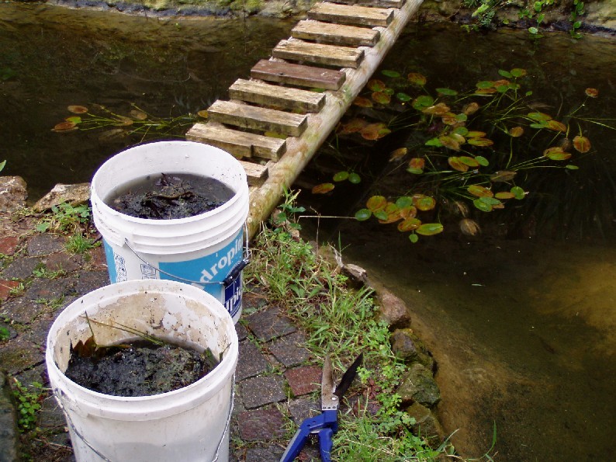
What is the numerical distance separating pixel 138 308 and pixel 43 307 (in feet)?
3.35

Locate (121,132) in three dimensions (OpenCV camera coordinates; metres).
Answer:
(-1.51, -0.80, 5.12)

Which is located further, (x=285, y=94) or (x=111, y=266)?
(x=285, y=94)

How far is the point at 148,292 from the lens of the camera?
222cm

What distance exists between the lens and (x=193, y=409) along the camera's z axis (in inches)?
72.1

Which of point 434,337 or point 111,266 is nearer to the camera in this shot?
point 111,266

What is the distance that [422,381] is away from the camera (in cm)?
298

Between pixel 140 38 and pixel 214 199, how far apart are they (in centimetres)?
465

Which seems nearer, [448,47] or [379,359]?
[379,359]

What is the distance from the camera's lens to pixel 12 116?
5.28m

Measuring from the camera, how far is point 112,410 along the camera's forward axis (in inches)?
68.3

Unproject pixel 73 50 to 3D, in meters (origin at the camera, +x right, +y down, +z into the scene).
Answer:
(-2.39, -1.84, 6.44)

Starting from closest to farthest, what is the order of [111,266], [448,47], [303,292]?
1. [111,266]
2. [303,292]
3. [448,47]

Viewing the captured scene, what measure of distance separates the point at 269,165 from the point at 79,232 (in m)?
1.16

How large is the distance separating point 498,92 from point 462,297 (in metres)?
2.73

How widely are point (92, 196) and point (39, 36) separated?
5.00 m

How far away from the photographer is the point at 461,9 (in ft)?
23.8

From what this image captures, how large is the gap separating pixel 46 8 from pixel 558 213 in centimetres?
602

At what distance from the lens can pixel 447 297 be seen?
151 inches

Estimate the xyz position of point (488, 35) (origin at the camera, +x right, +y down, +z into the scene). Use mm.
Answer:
(2021, -2190, 7086)

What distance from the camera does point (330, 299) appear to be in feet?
10.7

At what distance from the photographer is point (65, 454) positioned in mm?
2393

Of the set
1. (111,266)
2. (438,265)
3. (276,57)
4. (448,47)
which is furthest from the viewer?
(448,47)
